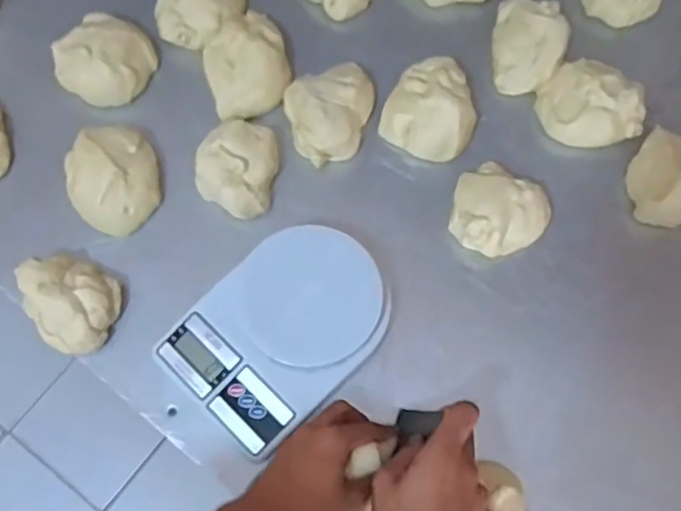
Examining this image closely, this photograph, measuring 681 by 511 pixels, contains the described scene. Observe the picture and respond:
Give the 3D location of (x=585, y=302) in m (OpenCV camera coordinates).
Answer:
(0.252, 0.050, 0.645)

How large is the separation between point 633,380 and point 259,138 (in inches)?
17.50

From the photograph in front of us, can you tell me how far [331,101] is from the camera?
653mm

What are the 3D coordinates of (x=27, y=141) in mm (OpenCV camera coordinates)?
(-333, -118, 696)

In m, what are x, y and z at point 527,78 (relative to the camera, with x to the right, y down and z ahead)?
(0.198, -0.183, 0.690)

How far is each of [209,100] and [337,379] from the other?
332mm

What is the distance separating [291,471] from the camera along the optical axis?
0.479 m

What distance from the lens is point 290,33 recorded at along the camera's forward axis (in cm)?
74.5

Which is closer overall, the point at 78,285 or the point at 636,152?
the point at 78,285

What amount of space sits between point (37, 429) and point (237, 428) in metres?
1.147

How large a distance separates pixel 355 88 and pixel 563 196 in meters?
0.247

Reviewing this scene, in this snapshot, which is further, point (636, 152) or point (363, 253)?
point (636, 152)

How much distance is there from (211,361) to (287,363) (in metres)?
0.072

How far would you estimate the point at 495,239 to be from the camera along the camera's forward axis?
2.032ft

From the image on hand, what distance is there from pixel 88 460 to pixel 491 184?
1.245 metres

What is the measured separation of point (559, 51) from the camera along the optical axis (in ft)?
2.229

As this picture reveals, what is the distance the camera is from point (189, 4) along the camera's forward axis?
2.302ft

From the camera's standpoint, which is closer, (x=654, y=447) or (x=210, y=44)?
(x=654, y=447)

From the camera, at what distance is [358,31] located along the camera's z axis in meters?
0.743

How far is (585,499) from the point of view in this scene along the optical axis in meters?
0.582

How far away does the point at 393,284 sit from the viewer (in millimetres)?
645
